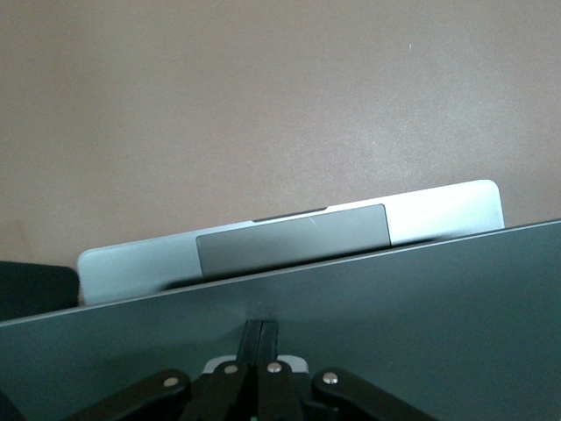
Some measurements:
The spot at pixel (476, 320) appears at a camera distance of 16.3 centimetres.
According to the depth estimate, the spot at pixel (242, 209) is 24.6 centimetres from the camera.
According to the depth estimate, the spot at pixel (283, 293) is 15.4 centimetres from the camera.
